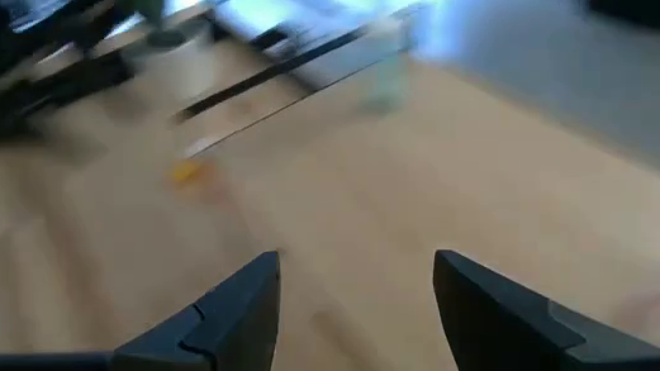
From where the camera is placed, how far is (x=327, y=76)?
1.957 feet

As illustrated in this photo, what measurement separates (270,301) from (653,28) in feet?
9.461

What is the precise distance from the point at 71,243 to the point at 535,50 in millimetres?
2345

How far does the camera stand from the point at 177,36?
0.555 metres

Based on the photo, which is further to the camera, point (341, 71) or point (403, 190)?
point (341, 71)

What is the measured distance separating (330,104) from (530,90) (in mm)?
1715

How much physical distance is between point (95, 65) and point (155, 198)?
301 millimetres

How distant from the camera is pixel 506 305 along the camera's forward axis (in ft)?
0.239

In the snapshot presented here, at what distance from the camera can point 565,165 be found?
1.453 feet

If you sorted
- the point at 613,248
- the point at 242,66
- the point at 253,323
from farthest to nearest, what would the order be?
the point at 242,66, the point at 613,248, the point at 253,323

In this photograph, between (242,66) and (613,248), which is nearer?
(613,248)

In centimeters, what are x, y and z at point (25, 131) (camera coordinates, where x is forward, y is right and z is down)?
(56.8, -42.8, -7.7)

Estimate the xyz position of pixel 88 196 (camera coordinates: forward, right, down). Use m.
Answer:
(0.467, -0.280, 0.013)

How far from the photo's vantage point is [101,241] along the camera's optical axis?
0.421m

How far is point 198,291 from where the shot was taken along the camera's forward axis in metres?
0.371

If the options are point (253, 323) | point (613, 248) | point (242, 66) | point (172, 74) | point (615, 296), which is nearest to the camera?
point (253, 323)

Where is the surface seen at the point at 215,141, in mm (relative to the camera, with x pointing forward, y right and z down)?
(516, -143, -56)

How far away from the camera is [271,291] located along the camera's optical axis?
0.295ft

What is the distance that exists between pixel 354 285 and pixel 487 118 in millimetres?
280

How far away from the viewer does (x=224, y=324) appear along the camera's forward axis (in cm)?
6.6

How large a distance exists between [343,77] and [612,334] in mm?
557

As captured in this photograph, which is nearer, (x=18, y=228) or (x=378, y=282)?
(x=378, y=282)

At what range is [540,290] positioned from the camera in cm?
34.7
